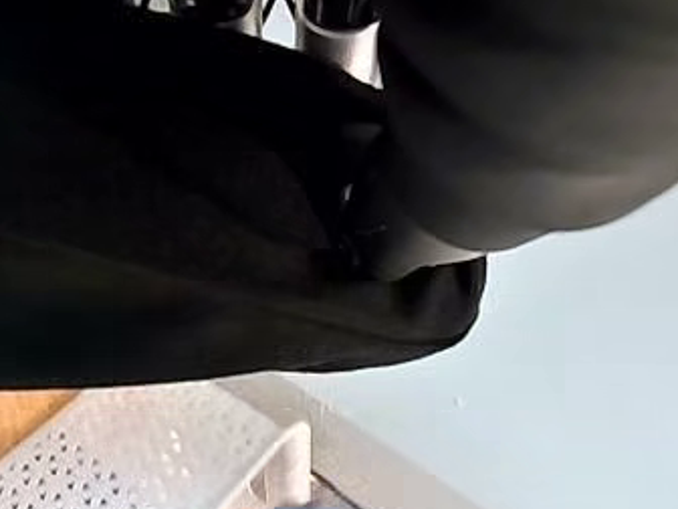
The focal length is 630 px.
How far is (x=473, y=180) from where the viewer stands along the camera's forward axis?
0.352 ft

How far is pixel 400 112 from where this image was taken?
4.24 inches

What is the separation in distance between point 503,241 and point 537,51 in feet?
0.14

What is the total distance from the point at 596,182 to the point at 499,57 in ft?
0.10

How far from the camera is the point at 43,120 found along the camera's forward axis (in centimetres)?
11.5

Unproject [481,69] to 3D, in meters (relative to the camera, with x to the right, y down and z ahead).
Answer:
(0.019, -0.025, 0.088)

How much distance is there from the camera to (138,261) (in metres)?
0.11

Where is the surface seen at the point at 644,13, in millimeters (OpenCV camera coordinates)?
(35, -28, 75)

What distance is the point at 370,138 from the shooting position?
139 mm

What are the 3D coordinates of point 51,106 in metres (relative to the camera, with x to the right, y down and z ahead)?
(-0.053, -0.027, 0.117)

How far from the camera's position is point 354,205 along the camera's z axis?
0.13 m

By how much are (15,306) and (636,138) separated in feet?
0.34

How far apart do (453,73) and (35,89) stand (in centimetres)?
7.6

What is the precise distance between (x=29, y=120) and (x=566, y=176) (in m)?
0.09

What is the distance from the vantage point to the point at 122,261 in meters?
0.11

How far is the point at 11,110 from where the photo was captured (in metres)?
0.11

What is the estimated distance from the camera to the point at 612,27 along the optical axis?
7.7 centimetres

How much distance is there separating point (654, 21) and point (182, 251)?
81 mm
